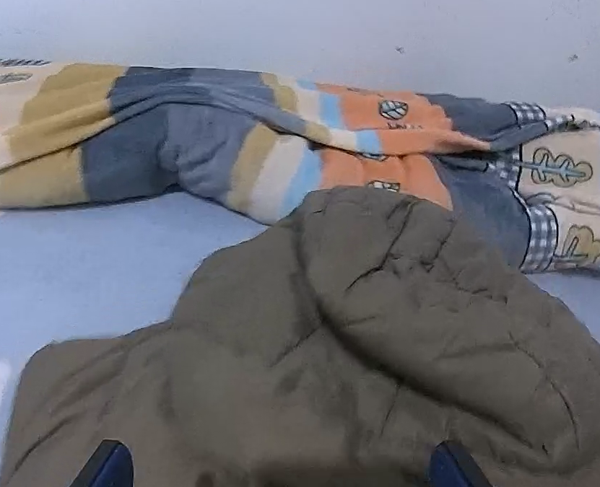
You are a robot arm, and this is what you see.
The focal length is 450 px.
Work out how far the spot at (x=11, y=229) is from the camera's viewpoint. 16.7 inches
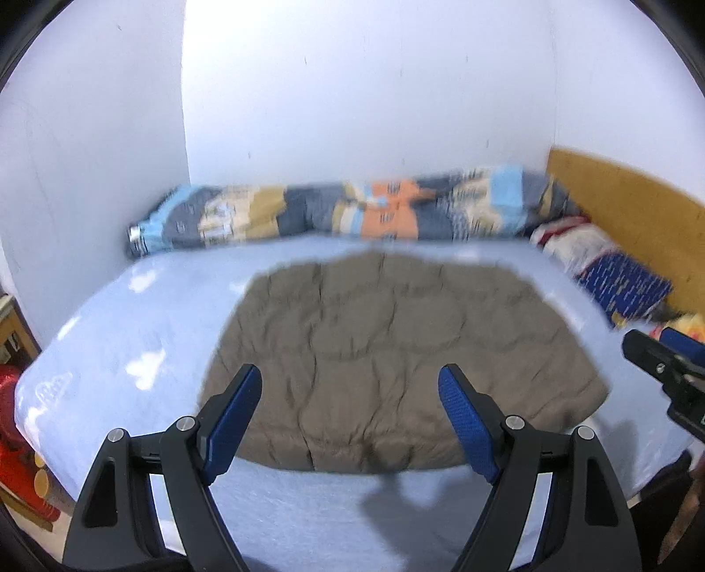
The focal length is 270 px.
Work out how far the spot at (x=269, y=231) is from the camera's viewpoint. 31.7 inches
